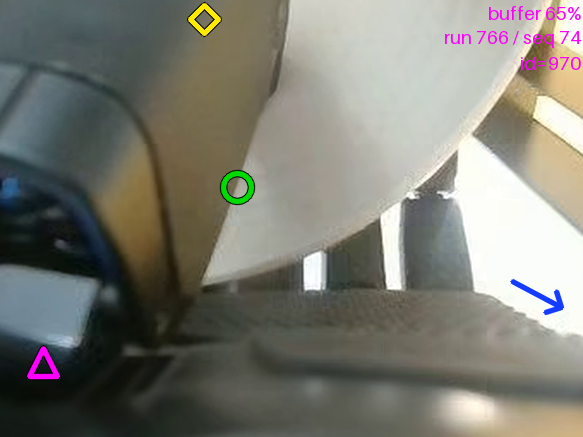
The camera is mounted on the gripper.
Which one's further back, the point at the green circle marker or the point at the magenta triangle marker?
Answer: the point at the green circle marker
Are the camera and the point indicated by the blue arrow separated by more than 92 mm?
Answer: yes
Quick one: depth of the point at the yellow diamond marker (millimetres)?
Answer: 53 mm
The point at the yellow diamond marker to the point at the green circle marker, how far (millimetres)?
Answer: 22 mm
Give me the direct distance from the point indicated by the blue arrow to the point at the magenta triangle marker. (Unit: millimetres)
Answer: 113 mm
